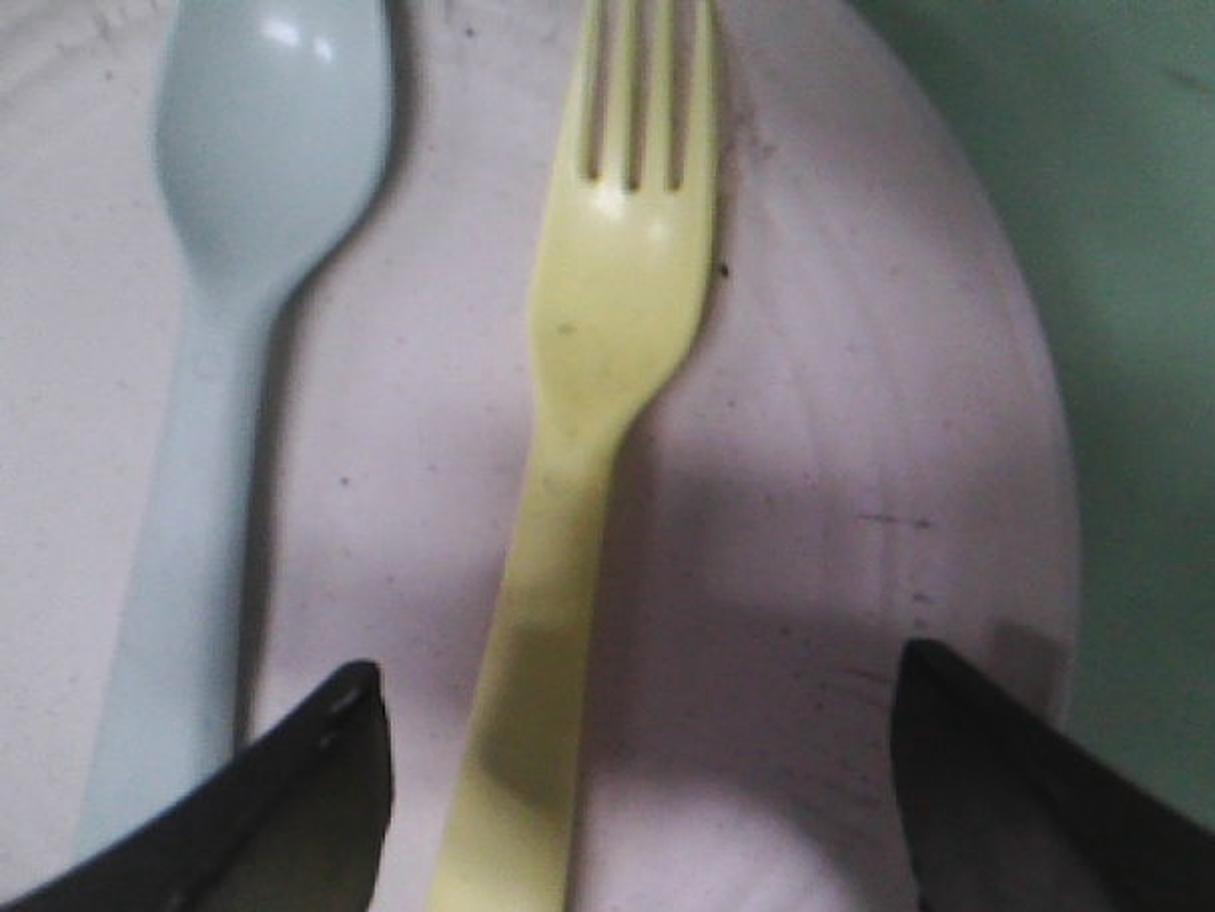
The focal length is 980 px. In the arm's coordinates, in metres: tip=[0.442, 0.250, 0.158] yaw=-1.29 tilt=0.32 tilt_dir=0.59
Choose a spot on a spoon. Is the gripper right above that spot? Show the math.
Spoon: at (273, 115)
Where the gripper would land: (679, 658)
Gap right in the picture ≈ -0.053 m
Gap up in the picture ≈ 0.078 m
Picture right, in the arm's axes = (cos(yaw), sin(yaw)) = (cos(-1.29), sin(-1.29)) = (0.277, -0.961)
Picture up, in the arm's axes = (-sin(yaw), cos(yaw)) = (0.961, 0.277)
Move = gap right × picture right + gap up × picture up = -0.053 × (0.277, -0.961) + 0.078 × (0.961, 0.277) = (0.060, 0.073) m
New position = tip + move = (0.442, 0.250) + (0.060, 0.073) = (0.502, 0.323) m
Length of the move = √(0.060² + 0.073²) = 0.094 m
Lined up (within 0.02 m)? 0.094 ≥ 0.02, so no
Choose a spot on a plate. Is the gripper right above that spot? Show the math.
Plate: at (845, 482)
Where the gripper would land: (679, 658)
Gap right in the picture ≈ 0.024 m
Gap up in the picture ≈ 0.026 m
Picture right, in the arm's axes = (cos(yaw), sin(yaw)) = (cos(-1.29), sin(-1.29)) = (0.277, -0.961)
Picture up, in the arm's axes = (-sin(yaw), cos(yaw)) = (0.961, 0.277)
Move = gap right × picture right + gap up × picture up = 0.024 × (0.277, -0.961) + 0.026 × (0.961, 0.277) = (0.032, -0.016) m
New position = tip + move = (0.442, 0.250) + (0.032, -0.016) = (0.474, 0.234) m
Length of the move = √(0.032² + (-0.016)²) = 0.036 m
Lined up (within 0.02 m)? 0.036 ≥ 0.02, so no
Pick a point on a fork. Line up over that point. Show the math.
Fork: at (626, 245)
Where the gripper would land: (679, 658)
Gap right in the picture ≈ -0.006 m
Gap up in the picture ≈ 0.060 m
Picture right, in the arm's axes = (cos(yaw), sin(yaw)) = (cos(-1.29), sin(-1.29)) = (0.277, -0.961)
Picture up, in the arm's axes = (-sin(yaw), cos(yaw)) = (0.961, 0.277)
Move = gap right × picture right + gap up × picture up = -0.006 × (0.277, -0.961) + 0.060 × (0.961, 0.277) = (0.056, 0.022) m
New position = tip + move = (0.442, 0.250) + (0.056, 0.022) = (0.498, 0.272) m
Length of the move = √(0.056² + 0.022²) = 0.060 m
Lined up to begin with (within 0.02 m)? 0.060 ≥ 0.02, so no
